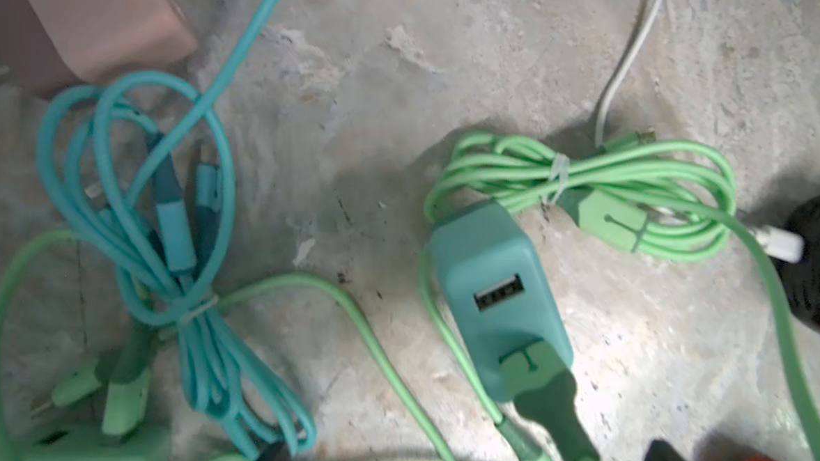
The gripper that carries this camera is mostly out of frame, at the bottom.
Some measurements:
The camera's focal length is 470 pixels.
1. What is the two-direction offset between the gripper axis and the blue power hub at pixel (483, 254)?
0.4 cm to the right and 1.4 cm up, roughly.
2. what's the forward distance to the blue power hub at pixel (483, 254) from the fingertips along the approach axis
Roughly 4.8 cm.
